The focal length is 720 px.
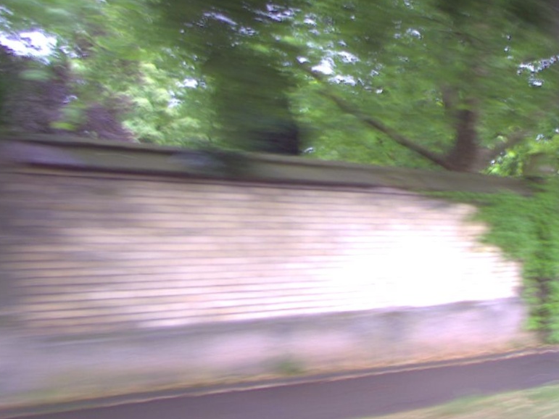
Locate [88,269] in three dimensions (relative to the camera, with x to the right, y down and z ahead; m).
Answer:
(-1.89, 0.59, 7.38)

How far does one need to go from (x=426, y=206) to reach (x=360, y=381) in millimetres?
3060

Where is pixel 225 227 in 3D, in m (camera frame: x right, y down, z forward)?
(-0.60, 0.21, 8.32)

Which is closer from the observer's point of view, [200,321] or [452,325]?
[200,321]

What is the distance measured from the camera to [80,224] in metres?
7.34

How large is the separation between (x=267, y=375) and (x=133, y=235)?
7.02 ft

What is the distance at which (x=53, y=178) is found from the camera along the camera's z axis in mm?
7187

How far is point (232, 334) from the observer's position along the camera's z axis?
8.23 metres

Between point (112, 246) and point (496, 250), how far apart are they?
631 centimetres

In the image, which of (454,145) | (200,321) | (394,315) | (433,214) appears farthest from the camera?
(454,145)

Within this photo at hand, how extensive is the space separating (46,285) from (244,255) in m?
2.27

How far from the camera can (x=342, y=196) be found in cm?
935

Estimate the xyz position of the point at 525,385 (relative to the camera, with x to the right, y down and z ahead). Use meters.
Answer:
(2.87, 1.97, 8.06)

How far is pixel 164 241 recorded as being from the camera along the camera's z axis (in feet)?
25.7

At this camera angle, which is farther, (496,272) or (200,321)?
(496,272)

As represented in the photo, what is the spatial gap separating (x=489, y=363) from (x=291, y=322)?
304 cm

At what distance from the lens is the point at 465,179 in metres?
10.9

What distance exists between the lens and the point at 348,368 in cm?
874

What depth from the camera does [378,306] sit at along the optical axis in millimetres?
9689

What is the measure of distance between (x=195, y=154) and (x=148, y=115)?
8524mm

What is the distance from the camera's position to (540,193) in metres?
33.8

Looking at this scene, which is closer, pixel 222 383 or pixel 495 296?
pixel 222 383

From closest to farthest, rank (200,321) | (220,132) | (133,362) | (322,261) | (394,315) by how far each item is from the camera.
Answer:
(220,132)
(133,362)
(200,321)
(322,261)
(394,315)
